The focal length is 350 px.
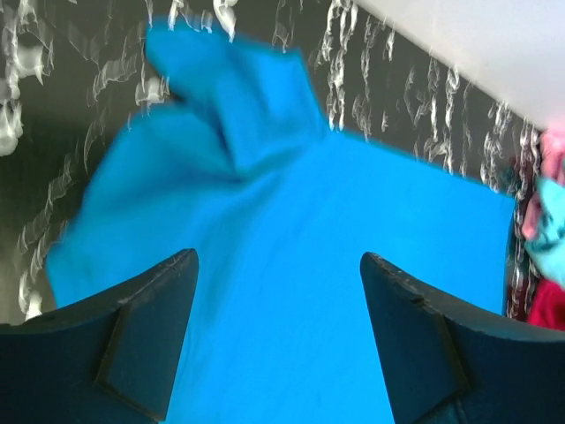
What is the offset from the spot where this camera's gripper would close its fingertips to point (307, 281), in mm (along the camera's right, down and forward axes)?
(26, 48, 203)

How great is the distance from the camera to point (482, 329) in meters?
0.065

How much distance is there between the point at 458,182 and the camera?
0.493 metres

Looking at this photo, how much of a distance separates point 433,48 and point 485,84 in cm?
12.8

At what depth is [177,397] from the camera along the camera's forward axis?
281mm

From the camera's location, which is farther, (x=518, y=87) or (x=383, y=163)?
(x=518, y=87)

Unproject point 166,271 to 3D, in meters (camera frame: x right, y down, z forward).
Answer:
(-0.038, 0.018, 0.110)

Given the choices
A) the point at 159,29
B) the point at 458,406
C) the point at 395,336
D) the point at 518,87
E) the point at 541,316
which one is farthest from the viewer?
the point at 541,316

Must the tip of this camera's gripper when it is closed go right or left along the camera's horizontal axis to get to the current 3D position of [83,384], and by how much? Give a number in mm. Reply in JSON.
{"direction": "left", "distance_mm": 37}

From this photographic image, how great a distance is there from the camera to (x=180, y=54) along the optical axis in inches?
11.38

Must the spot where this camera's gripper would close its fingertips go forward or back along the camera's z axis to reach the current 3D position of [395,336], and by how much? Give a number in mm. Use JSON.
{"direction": "back", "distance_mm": 44}

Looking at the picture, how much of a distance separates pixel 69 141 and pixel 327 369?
318mm

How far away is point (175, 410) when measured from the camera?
279 millimetres

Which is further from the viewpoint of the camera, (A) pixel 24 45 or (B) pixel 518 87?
(B) pixel 518 87

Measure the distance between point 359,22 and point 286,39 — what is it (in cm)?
11.5

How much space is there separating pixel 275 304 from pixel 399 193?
0.212 m

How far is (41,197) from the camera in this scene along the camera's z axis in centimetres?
24.1

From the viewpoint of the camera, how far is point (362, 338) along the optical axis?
1.274 ft

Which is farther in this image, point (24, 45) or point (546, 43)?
point (546, 43)

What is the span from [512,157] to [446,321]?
63.2 centimetres

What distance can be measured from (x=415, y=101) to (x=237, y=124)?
27.2 centimetres

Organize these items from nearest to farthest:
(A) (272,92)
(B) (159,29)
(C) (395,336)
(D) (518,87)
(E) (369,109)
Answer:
(C) (395,336) < (B) (159,29) < (A) (272,92) < (E) (369,109) < (D) (518,87)

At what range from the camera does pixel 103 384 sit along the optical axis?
73mm

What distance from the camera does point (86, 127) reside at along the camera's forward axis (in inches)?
10.13

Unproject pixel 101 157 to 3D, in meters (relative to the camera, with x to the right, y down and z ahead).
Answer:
(-0.139, -0.044, 0.262)

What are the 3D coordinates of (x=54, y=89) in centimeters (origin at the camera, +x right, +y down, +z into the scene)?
(-16.7, -9.2, 24.8)

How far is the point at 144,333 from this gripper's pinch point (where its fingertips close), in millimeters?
68
